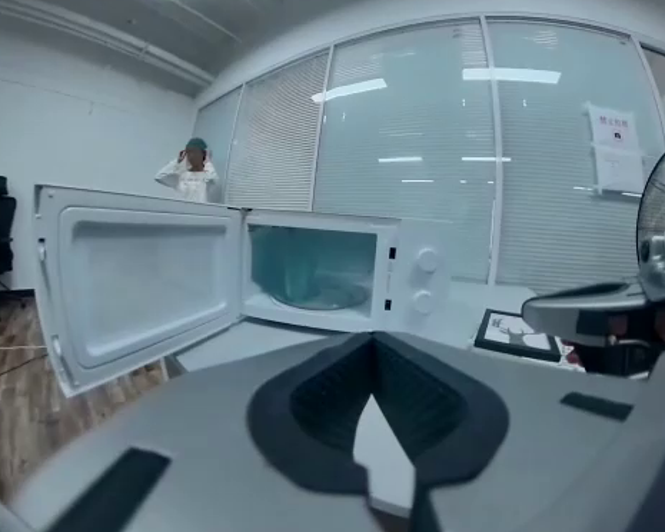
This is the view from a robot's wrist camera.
From where this photo was taken, how far away is the spot at pixel 199,229?
Around 14.2 in.
What's the depth to the spot at pixel 409,248?
Around 14.2 in.
Distance, the spot at pixel 348,242 to the spot at pixel 263,230?
Around 7.8 in.
What's the camera's distance to the spot at pixel 185,113?
Around 86.4 in.
Checking: how far is the spot at pixel 348,242 from my camera right now?
Around 17.3 in.
Which would the camera see as farther away: the spot at pixel 216,158 or the spot at pixel 316,278?
The spot at pixel 216,158.
how far apart the spot at pixel 199,229 and the spot at pixel 409,248
Around 14.7 in.
Is the gap between the camera and the spot at pixel 263,230 smaller than 40 in? (yes/no)
Yes.
